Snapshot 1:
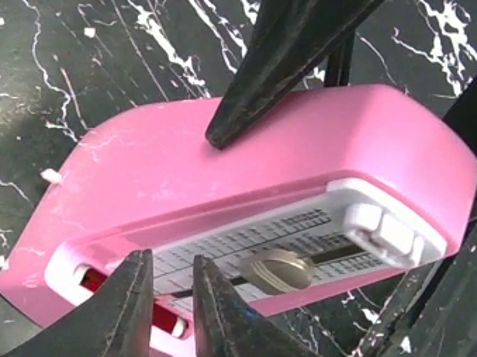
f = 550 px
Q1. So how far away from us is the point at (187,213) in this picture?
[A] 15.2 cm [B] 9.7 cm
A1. A

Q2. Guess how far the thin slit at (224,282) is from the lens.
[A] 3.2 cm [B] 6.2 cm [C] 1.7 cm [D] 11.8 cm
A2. D

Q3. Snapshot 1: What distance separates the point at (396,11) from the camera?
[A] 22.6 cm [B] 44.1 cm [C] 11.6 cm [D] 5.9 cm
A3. B

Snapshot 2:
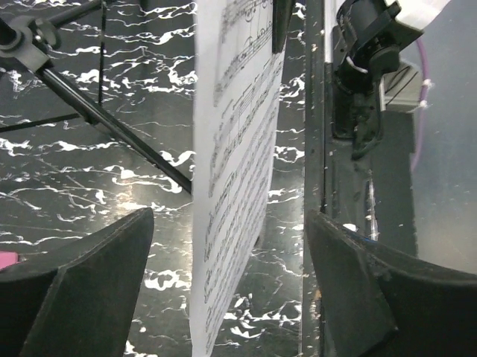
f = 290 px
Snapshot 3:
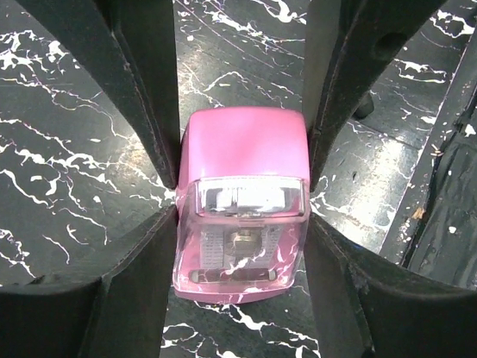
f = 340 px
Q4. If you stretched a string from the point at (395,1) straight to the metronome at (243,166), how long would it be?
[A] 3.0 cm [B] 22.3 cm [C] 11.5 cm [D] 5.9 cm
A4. D

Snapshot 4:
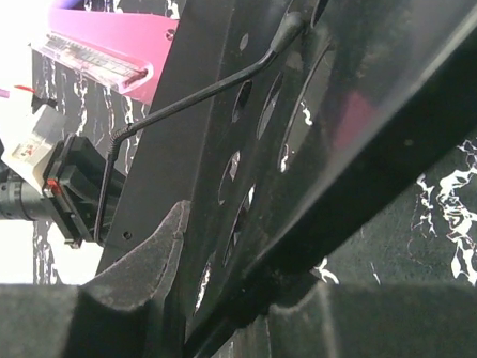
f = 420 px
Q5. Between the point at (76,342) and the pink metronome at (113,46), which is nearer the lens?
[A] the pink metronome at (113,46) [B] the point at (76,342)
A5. B

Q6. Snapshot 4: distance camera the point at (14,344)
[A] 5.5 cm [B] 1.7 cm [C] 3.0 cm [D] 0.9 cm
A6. C

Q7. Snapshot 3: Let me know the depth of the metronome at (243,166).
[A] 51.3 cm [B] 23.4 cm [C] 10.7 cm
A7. C

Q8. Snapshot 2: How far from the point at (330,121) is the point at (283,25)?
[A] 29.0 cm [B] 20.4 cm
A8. A

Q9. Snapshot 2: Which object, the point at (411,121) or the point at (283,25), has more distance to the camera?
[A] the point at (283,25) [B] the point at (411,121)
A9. B

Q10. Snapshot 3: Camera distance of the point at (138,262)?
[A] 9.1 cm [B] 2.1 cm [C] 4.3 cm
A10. A

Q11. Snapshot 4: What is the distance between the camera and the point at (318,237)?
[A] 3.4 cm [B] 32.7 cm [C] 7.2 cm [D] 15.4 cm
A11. C

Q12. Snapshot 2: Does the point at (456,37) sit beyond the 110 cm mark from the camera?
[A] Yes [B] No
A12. B

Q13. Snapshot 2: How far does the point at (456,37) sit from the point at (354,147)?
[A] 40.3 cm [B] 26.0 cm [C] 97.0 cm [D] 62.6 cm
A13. B

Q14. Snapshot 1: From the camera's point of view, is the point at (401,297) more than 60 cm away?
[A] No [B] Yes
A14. A

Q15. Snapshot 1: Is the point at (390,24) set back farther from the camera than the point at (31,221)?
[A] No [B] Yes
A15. B

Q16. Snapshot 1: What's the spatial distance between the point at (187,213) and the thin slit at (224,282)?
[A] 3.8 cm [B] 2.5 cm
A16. A

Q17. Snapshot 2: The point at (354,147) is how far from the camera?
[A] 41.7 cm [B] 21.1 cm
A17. A

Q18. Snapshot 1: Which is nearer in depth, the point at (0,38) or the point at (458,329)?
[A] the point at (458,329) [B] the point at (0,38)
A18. B

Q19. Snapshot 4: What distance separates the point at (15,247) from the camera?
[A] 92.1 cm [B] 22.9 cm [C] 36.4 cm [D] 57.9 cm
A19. A

